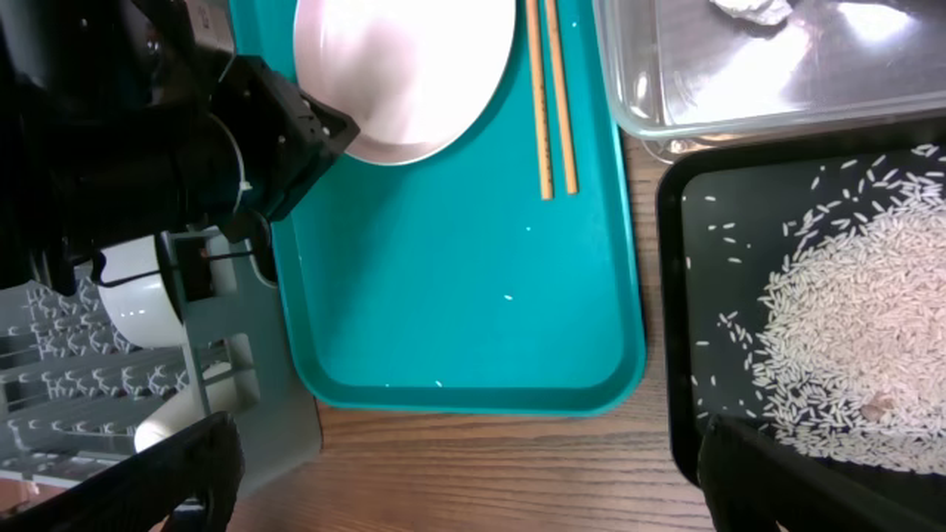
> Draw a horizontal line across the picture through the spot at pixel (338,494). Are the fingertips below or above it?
Above.
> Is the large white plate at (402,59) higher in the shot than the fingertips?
Yes.
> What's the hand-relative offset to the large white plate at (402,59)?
Left by 5.1 cm, up by 6.2 cm and forward by 31.2 cm.
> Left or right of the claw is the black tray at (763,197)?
Right.
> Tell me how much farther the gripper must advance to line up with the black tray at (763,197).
18.4 cm.
